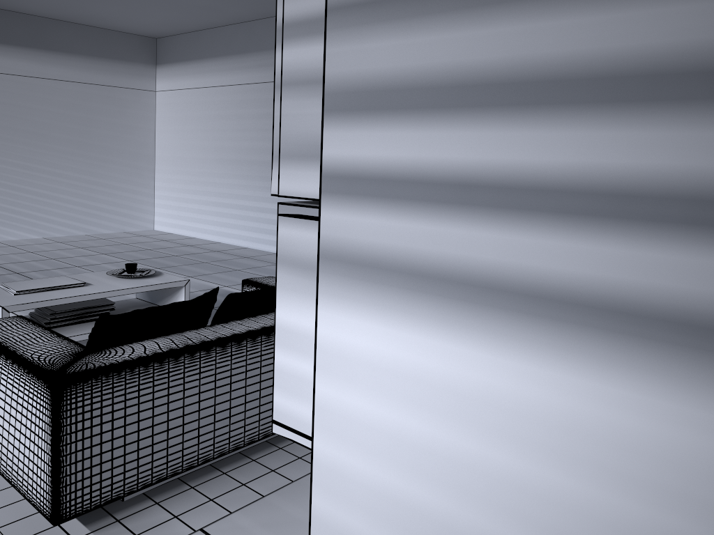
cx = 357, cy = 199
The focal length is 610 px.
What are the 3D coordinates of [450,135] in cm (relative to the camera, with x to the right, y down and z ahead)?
(9, -6, 62)

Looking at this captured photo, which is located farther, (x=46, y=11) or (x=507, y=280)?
(x=46, y=11)

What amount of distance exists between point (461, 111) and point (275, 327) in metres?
0.62

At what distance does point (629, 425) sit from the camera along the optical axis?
511 millimetres

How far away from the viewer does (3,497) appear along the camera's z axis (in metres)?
2.22

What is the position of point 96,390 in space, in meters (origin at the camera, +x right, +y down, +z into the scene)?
(-0.85, 0.63, 2.01)

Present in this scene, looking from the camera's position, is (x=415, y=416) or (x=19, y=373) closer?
(x=415, y=416)

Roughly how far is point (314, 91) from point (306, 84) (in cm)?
2

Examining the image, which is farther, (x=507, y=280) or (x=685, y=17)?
(x=507, y=280)

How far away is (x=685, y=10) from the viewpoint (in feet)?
1.56

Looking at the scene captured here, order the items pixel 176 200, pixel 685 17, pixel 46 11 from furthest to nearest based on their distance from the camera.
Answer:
pixel 176 200
pixel 46 11
pixel 685 17

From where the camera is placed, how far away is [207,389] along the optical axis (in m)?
2.35

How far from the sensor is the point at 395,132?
0.66 meters

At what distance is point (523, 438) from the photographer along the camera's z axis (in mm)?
574

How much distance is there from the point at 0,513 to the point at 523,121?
239cm

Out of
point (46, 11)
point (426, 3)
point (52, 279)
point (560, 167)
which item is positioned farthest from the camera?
point (46, 11)

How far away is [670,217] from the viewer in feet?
1.60

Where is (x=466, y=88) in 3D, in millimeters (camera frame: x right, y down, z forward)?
(107, -109, 604)

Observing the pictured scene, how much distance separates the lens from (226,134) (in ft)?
28.3

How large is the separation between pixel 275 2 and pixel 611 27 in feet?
23.3

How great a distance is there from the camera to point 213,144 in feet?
29.0

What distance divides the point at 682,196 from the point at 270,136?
772 cm

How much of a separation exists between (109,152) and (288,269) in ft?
29.6
